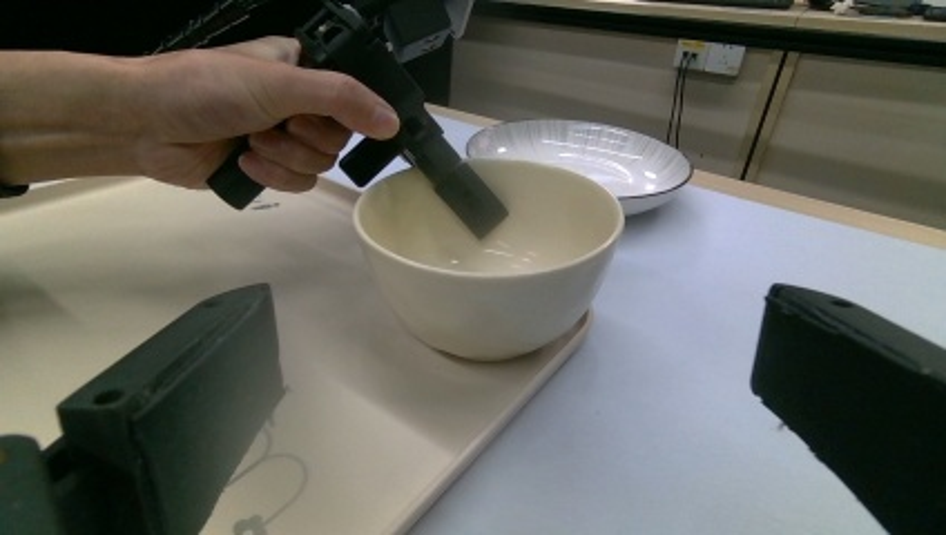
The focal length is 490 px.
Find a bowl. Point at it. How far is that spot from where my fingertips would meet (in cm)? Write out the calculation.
Where the fingertips would meet: at (510, 295), depth ≈ 11.2 cm
Bowl: at (491, 295), depth ≈ 18.7 cm
Ahead = object depth - fingertip depth = 18.7 - 11.2 = 7.5 cm
Right of the fingertips ≈ -0.1 cm
Down from the fingertips ≈ 0.4 cm
Distance = √(ahead² + right² + down²) = √(7.5² + (-0.1)² + 0.4²) = 7.5 cm
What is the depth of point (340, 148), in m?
0.25
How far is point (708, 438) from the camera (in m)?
0.20
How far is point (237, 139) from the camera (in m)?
0.24
